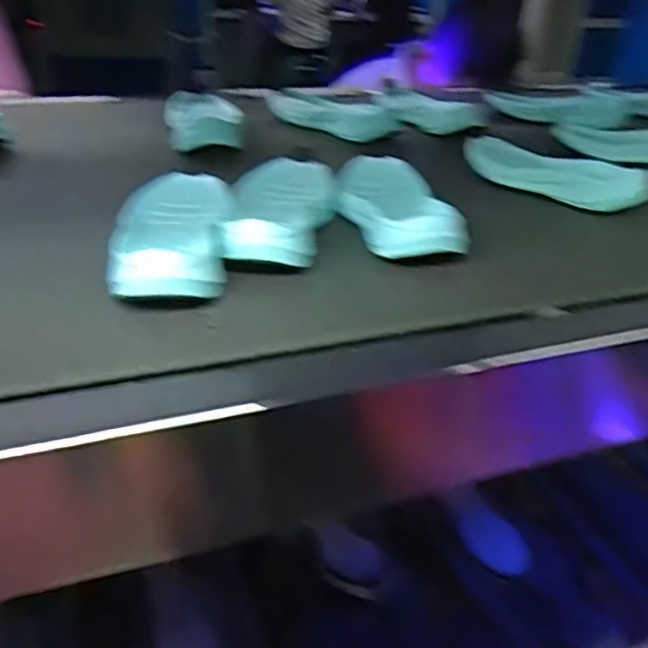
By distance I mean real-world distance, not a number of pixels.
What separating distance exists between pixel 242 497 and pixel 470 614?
0.32m

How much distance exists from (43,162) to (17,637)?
1.743 feet

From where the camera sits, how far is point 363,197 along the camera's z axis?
2.053ft

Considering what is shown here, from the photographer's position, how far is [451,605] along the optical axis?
808 millimetres

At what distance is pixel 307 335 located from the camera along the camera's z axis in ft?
1.43

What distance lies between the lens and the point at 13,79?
49.54 inches

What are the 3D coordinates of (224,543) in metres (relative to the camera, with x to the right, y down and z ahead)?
(-0.104, 0.229, 0.710)

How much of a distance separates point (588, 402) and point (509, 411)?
9.1 cm

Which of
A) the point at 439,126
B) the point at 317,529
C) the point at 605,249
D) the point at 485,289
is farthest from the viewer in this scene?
the point at 439,126

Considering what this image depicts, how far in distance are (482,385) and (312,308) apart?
395 millimetres

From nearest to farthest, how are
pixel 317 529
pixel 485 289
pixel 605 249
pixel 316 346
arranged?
pixel 316 346 → pixel 485 289 → pixel 605 249 → pixel 317 529

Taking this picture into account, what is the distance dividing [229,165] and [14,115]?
0.24 m

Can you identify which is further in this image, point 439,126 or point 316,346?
point 439,126

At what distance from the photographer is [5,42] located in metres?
1.18

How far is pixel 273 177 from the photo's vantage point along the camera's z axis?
24.48 inches

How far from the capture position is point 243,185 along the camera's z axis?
0.61 m

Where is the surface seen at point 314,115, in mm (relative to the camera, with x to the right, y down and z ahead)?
(-12, -273, 895)

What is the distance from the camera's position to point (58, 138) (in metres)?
0.83

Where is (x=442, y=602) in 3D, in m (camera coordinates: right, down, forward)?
(0.141, 0.331, 0.807)

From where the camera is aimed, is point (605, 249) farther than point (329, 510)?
No

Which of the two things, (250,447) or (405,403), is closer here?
(250,447)

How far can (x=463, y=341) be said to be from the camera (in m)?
0.44

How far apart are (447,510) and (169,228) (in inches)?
19.23
